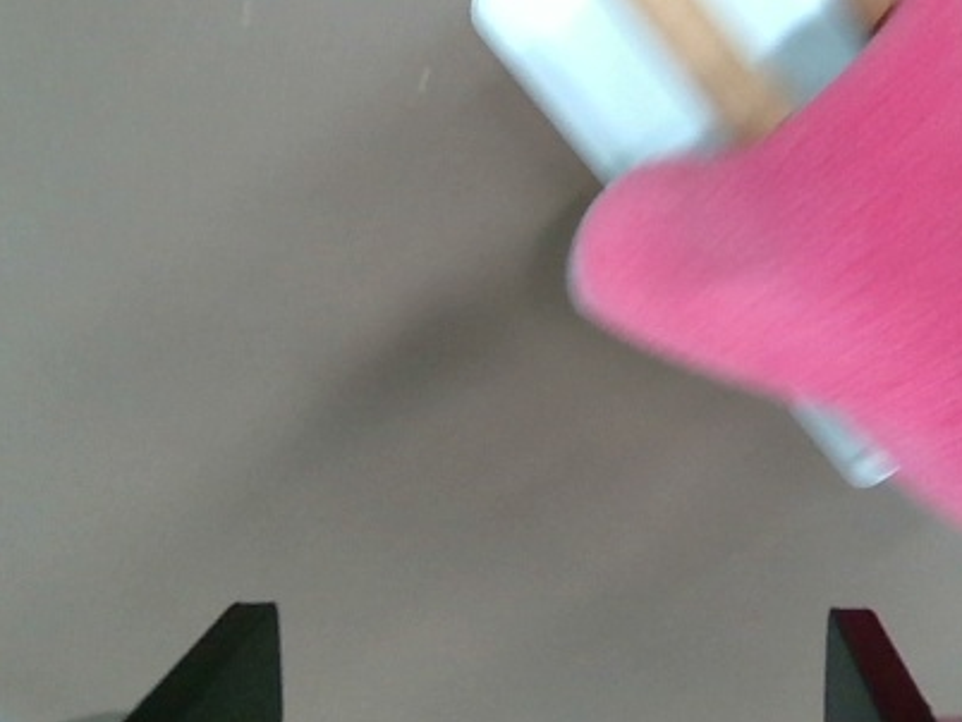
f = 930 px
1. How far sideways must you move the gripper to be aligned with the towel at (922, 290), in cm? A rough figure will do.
8 centimeters to the right
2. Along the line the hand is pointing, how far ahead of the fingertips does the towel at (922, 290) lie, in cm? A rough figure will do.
Approximately 4 centimeters
